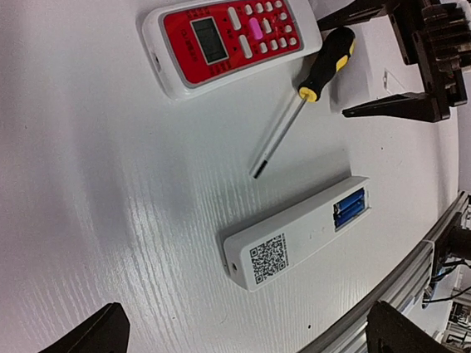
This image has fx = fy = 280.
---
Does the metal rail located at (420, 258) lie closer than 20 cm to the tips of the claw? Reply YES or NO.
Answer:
NO
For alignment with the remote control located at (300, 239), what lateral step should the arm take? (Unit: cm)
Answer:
right 3.7 cm
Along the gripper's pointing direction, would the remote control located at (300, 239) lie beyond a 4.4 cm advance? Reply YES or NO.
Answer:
YES
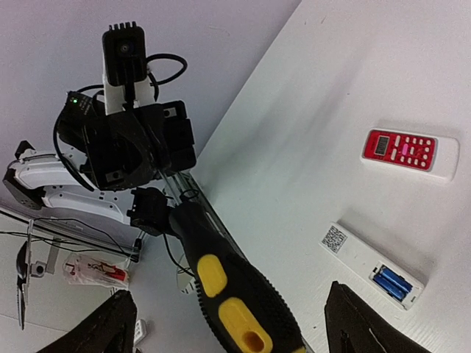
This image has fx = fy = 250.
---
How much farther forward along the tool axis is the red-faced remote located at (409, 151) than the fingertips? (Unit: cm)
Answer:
about 17.8 cm
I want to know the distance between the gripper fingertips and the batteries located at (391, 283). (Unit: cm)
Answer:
about 22.4 cm
